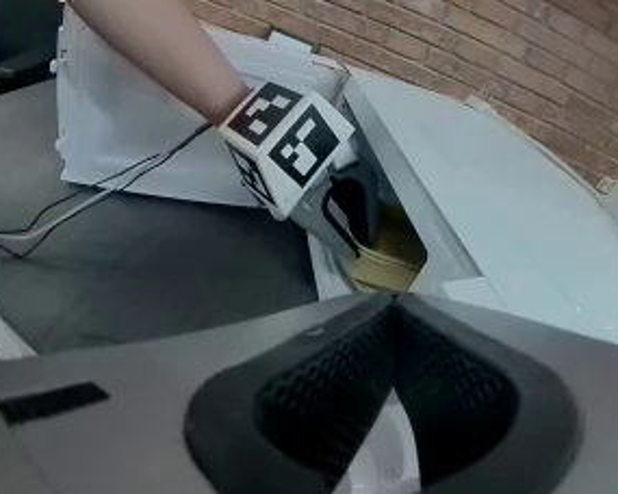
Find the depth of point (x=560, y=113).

Its depth is about 65.7 centimetres.

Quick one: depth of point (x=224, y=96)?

Looks like 27.0 centimetres.

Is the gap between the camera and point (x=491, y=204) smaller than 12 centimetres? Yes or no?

No.

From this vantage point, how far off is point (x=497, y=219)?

Maybe 20.1 centimetres.

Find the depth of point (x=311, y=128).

The depth is 23.4 centimetres.

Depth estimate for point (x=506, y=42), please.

I'd say 59.6 centimetres.

